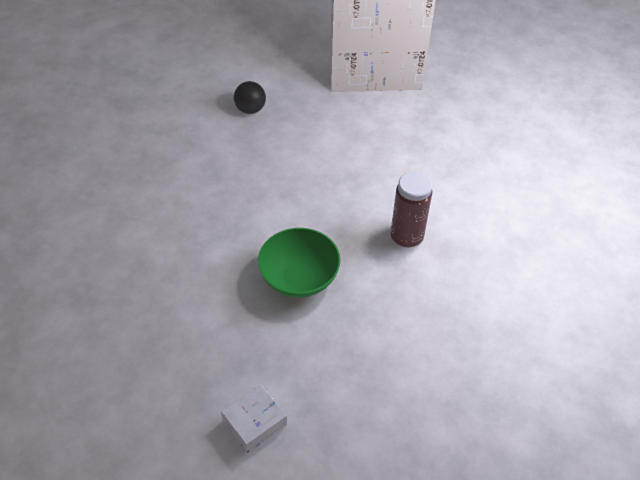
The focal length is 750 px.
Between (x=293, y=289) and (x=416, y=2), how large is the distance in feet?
2.009

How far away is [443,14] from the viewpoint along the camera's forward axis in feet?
5.866

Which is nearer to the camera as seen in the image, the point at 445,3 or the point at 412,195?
the point at 412,195

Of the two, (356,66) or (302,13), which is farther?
(302,13)

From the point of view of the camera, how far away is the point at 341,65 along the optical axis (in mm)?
1553

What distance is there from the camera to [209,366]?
119.0 cm

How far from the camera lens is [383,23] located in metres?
1.478

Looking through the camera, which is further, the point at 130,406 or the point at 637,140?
the point at 637,140

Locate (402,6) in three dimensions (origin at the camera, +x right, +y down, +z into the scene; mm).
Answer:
(160, -452, 1450)

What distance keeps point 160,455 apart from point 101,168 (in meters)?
0.612

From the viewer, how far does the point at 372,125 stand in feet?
5.063

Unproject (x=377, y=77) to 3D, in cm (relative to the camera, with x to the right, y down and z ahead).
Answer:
(12.1, -34.3, 158.2)

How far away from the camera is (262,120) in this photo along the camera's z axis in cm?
154.9

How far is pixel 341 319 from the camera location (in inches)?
49.11

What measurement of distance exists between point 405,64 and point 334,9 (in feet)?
0.668

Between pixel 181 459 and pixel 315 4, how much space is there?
1.156 m

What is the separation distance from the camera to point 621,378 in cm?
118.4
